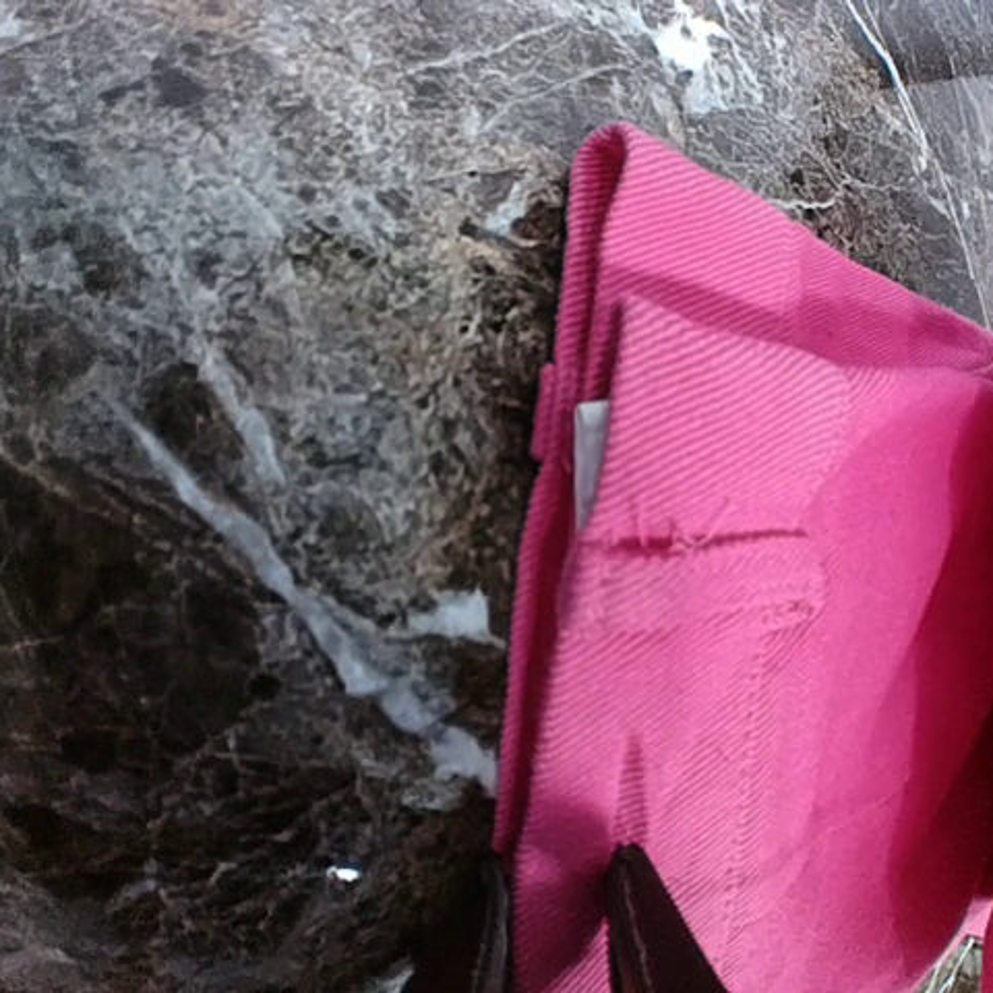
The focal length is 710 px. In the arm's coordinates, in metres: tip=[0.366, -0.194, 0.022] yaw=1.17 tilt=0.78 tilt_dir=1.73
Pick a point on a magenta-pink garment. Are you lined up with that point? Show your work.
Magenta-pink garment: at (764, 687)
Where the gripper would land, going straight down: (525, 854)
Gap right in the image ≈ 0.037 m
Gap up in the image ≈ 0.022 m
Image right, in the arm's axes = (cos(yaw), sin(yaw)) = (cos(1.17), sin(1.17)) = (0.390, 0.921)
Image up, in the arm's axes = (-sin(yaw), cos(yaw)) = (-0.921, 0.390)
Move = gap right * image right + gap up * image up = 0.037 * (0.390, 0.921) + 0.022 * (-0.921, 0.390) = (-0.006, 0.043) m
New position = tip + move = (0.366, -0.194) + (-0.006, 0.043) = (0.360, -0.151) m
Distance to move = sqrt((-0.006)^2 + 0.043^2) = 0.043 m
Lined up (within 0.02 m)? 0.043 >= 0.02, so no
